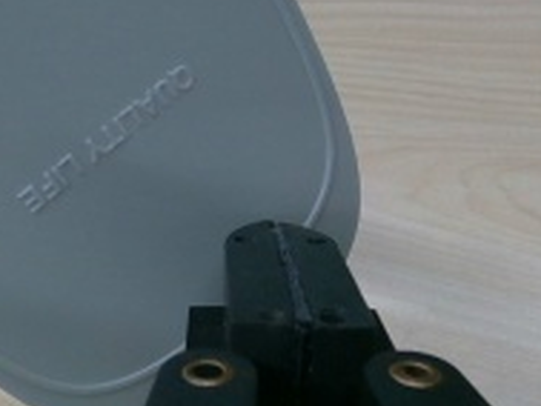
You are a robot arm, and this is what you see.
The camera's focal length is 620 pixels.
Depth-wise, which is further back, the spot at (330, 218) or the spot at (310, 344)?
The spot at (330, 218)

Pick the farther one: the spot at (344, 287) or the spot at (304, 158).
The spot at (304, 158)

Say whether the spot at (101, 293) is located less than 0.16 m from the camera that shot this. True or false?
True

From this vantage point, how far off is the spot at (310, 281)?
0.089 m

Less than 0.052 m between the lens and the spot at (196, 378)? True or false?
False

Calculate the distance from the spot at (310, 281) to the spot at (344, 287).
0.005 m

